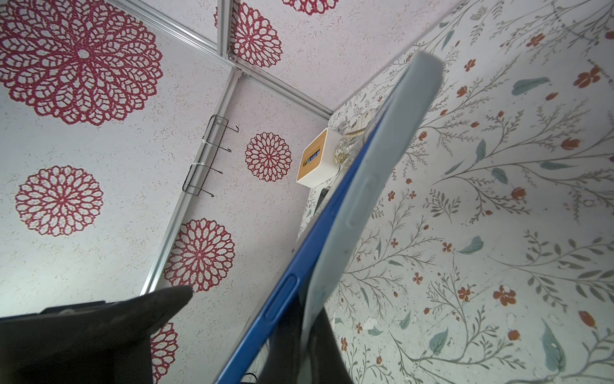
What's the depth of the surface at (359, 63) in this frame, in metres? 0.608 m
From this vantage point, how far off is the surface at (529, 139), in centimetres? 22.0 cm
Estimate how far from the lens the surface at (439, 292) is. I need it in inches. 9.9 in
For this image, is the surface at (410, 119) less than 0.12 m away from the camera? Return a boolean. true
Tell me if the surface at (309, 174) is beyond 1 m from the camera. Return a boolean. false
